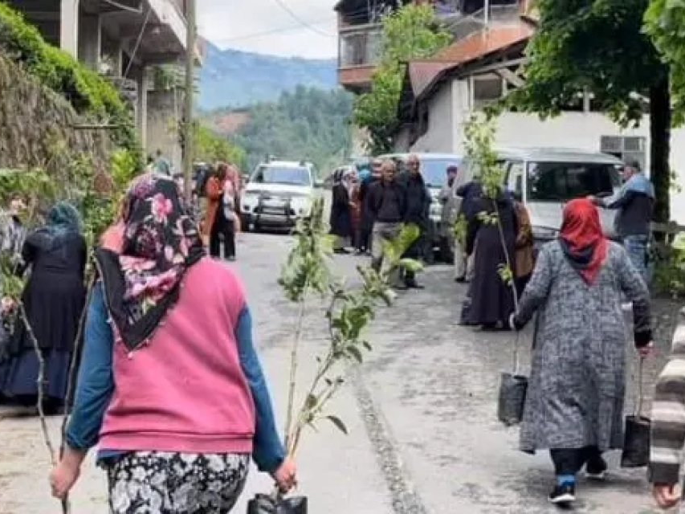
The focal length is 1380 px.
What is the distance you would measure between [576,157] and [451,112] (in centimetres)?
2068

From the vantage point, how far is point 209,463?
399 cm

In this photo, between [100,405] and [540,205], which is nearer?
[100,405]

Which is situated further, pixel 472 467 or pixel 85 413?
pixel 472 467

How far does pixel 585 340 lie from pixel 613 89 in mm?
12033

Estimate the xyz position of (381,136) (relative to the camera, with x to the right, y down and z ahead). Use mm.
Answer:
(1650, -5144, 59369)

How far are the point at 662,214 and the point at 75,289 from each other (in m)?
13.3

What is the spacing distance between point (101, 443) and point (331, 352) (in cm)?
169

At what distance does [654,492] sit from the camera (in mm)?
4875

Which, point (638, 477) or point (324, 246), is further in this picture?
point (638, 477)

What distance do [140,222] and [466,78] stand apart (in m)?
36.2

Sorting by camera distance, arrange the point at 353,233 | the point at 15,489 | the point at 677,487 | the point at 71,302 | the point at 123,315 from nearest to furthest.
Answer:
the point at 123,315 → the point at 677,487 → the point at 15,489 → the point at 71,302 → the point at 353,233

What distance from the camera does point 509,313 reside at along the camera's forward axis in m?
14.9

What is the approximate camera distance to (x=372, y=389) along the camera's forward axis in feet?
37.8

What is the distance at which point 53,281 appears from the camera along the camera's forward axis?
10100mm

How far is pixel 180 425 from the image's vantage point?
13.0 ft

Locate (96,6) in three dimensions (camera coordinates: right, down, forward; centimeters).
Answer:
(-576, -589, 3234)

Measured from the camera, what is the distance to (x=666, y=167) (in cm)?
2139

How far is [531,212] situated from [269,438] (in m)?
14.6

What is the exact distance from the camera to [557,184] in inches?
766

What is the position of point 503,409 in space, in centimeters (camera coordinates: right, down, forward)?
(94, 89, 809)

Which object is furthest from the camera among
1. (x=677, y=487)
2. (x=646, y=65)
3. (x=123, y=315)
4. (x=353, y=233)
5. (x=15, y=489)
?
(x=353, y=233)

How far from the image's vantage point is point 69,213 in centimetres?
1015
